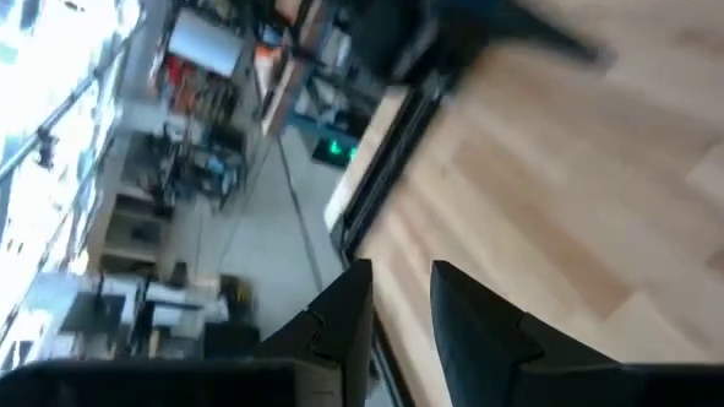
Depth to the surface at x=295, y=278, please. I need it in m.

3.24 m.

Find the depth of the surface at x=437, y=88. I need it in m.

0.59 m.

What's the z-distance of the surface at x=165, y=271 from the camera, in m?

5.31 m.

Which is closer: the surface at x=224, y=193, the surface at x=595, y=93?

The surface at x=595, y=93.

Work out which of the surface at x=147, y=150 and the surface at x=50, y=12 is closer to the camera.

The surface at x=50, y=12.

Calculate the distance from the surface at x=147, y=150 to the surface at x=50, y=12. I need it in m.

1.75 m.

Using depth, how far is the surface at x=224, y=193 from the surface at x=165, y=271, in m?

1.34 m.

